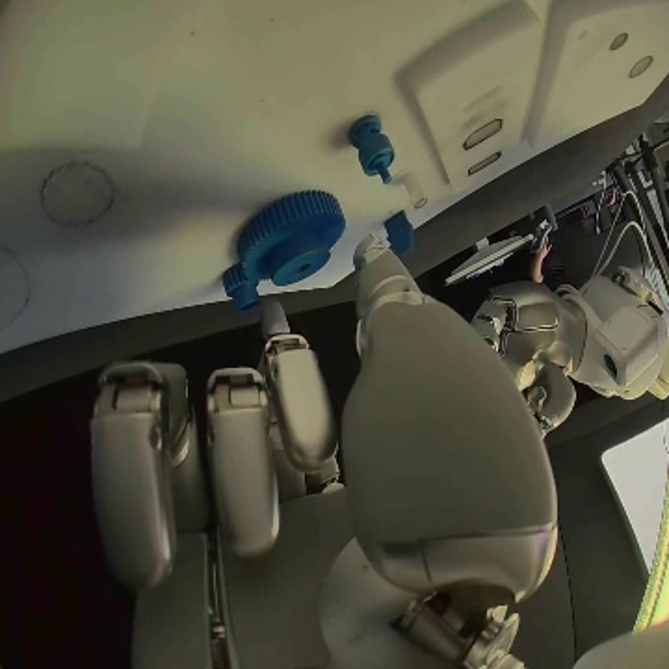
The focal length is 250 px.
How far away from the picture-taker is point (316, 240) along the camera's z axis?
124mm

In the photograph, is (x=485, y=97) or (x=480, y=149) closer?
(x=485, y=97)

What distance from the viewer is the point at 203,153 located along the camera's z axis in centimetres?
6.5

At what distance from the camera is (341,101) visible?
0.071m

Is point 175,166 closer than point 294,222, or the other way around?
point 175,166

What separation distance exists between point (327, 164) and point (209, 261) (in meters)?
0.073

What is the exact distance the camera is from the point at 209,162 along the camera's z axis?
70 mm

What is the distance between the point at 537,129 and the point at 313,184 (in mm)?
143

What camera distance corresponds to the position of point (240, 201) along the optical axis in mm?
95

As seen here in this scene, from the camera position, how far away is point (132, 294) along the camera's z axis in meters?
0.104

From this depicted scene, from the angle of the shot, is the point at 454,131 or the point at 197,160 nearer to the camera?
the point at 197,160

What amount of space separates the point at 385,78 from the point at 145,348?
0.798 ft

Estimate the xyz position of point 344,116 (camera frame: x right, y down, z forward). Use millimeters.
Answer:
(3, -64, 78)

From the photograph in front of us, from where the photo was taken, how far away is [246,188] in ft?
0.296

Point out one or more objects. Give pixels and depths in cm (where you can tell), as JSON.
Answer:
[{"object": "board", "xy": [186, 47]}, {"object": "small blue peg", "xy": [372, 142], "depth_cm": 8.3}]

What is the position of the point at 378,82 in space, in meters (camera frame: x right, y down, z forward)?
(0.014, -0.069, 0.068)

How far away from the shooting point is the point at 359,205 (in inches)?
5.78
